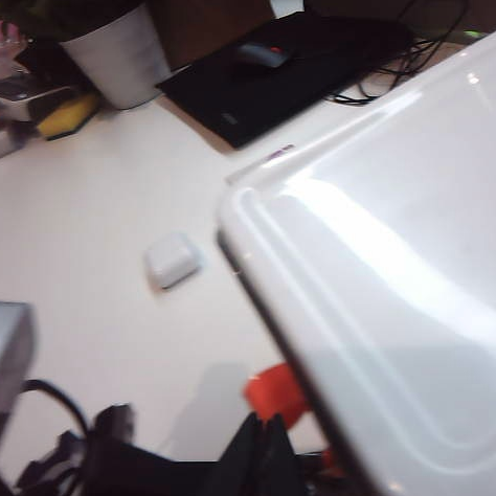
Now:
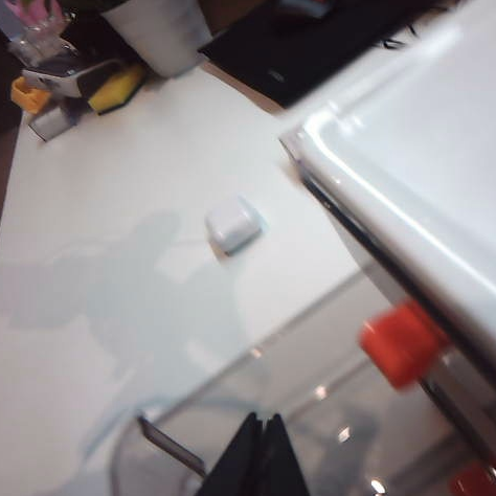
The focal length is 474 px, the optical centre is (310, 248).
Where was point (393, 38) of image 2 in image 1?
[343, 94]
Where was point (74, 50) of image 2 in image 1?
[28, 74]
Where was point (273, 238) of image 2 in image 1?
[212, 276]
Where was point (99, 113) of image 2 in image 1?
[48, 139]
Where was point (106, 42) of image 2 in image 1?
[61, 69]
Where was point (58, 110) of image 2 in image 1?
[3, 132]
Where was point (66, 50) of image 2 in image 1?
[19, 74]
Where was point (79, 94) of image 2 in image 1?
[27, 118]
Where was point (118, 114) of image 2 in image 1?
[67, 141]
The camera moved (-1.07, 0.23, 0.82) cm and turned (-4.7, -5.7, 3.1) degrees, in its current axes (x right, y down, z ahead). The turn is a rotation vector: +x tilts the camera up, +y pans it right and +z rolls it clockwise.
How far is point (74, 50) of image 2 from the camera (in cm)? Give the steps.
Match in image 1: (28, 74)
Lens distortion: small
Without the rotation = (28, 74) rotated by (4.7, 5.7, -3.1) degrees = (71, 53)
Shift in x = 71 − 74 = -3 px, too small to triangulate
Depth by eye ≈ 100.3 cm
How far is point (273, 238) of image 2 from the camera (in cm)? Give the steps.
Match in image 1: (212, 276)
Lens distortion: small
Without the rotation = (212, 276) rotated by (4.7, 5.7, -3.1) degrees = (261, 241)
Shift in x = 261 − 273 = -12 px
Pixels from centre = 261 − 310 = -49 px
Depth = (focal length × move right − pixels from centre × move ahead) ÷ shift = (474 × (-1.07) − (-49) × 0.82) ÷ (-12) = (-507.18 − (-40.18)) ÷ (-12) = -467 ÷ (-12) = 38.9 cm
